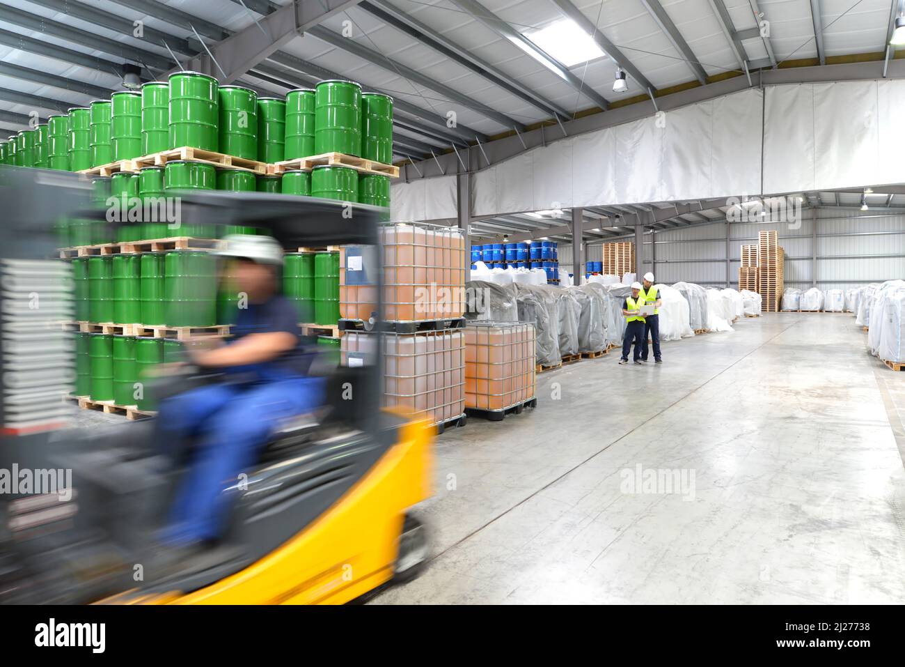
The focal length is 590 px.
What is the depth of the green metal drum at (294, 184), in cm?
628.9
